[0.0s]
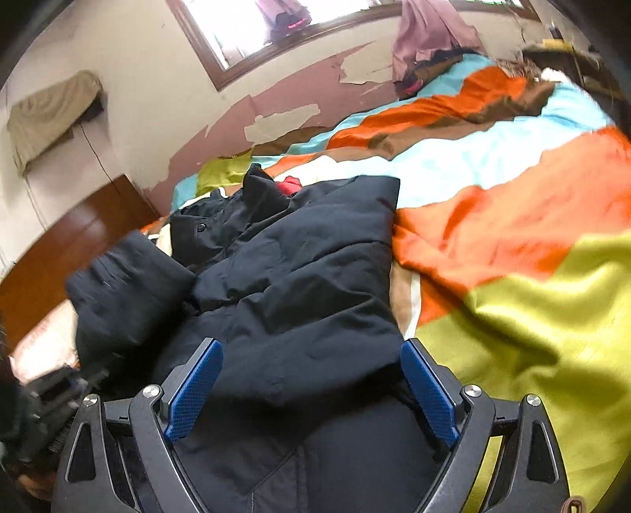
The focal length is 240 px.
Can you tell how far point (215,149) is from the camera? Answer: 108.7 centimeters
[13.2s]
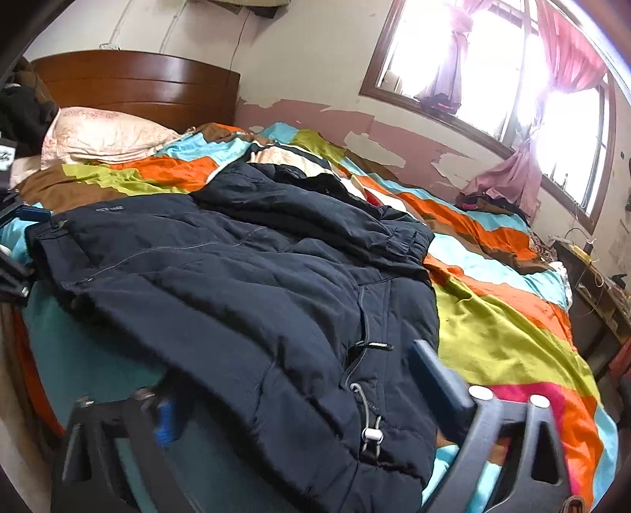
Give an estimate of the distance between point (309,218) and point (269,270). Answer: 19.5 centimeters
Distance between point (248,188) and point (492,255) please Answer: 88.3 centimeters
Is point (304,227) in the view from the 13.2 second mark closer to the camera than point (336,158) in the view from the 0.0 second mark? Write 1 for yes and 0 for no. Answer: 1
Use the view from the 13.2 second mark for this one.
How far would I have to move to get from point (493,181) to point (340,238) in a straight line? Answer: 121.7 centimeters
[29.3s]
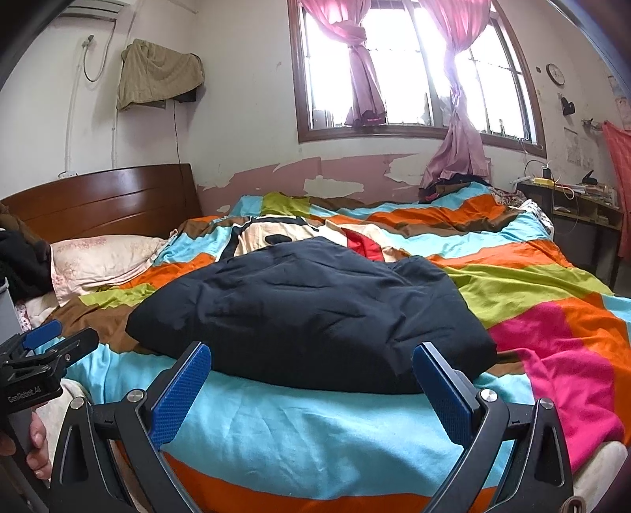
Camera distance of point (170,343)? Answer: 29.4 centimeters
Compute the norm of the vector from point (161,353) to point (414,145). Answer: 156.6 centimeters
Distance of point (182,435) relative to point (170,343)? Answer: 14.5 centimeters
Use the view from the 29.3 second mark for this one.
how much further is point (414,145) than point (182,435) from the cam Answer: 105.6 centimeters
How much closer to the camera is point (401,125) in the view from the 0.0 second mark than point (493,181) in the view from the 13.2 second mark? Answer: 48.1 centimeters
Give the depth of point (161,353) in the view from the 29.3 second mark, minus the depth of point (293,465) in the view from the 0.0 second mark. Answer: 20.5 centimeters
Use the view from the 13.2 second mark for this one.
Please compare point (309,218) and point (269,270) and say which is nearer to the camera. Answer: point (269,270)
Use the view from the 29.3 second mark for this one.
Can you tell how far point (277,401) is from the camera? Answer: 22.7 centimeters
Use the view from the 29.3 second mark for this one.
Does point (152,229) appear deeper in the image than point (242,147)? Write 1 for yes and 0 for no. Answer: 0
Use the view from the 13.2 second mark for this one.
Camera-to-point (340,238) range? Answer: 37.8 centimeters
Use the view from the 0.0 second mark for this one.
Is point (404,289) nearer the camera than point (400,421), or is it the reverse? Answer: point (400,421)
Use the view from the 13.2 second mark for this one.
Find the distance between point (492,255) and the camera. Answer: 74.7 centimeters
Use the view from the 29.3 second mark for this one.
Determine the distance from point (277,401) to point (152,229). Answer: 144.9 centimeters
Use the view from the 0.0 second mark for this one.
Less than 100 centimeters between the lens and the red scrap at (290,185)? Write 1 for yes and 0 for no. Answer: 1
